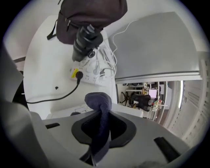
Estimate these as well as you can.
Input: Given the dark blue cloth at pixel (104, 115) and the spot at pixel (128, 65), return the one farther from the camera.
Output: I'd go with the spot at pixel (128, 65).
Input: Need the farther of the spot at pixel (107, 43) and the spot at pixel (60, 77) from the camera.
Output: The spot at pixel (107, 43), it's more distant.
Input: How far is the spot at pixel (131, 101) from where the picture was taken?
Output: I'd estimate 156.4 cm.
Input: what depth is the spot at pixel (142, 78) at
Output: It's about 33.6 cm away.
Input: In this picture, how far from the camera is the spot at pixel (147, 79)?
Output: It's 30.4 cm away.
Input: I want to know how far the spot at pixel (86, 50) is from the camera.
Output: The depth is 14.3 cm.
